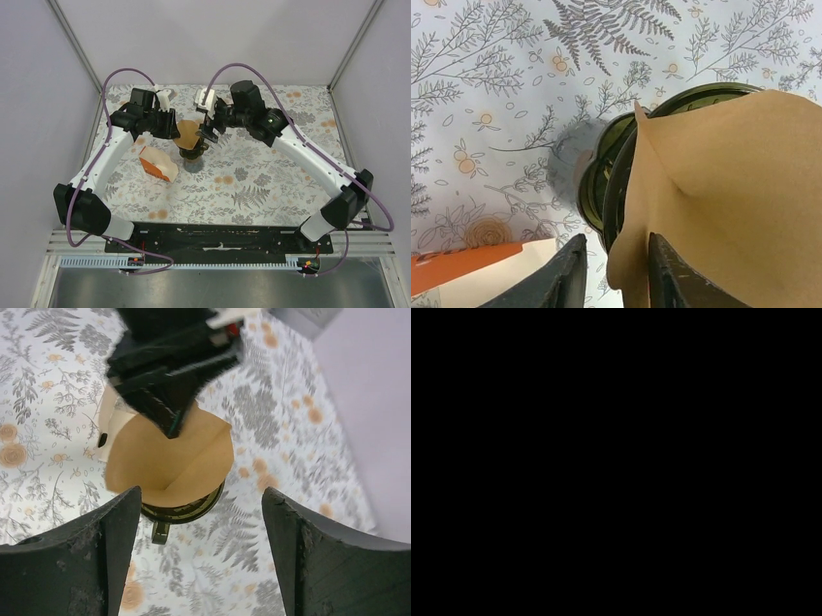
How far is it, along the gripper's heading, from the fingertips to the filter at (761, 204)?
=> It's 2.4 cm.
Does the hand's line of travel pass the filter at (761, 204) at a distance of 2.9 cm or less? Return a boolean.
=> false
